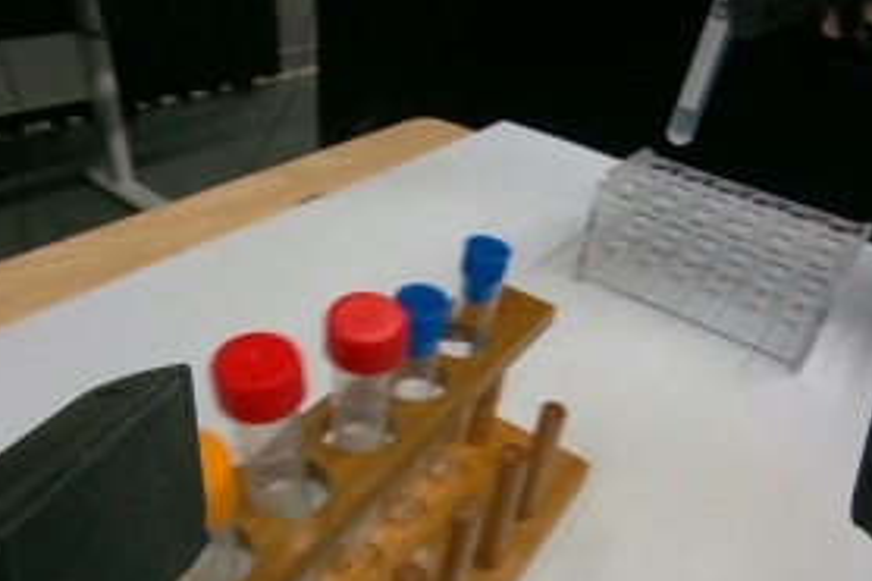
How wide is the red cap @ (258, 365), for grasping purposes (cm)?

The red cap @ (258, 365): about 2 cm.

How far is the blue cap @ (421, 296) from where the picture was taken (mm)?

The depth is 201 mm.

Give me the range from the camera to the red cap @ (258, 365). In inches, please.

6 in.

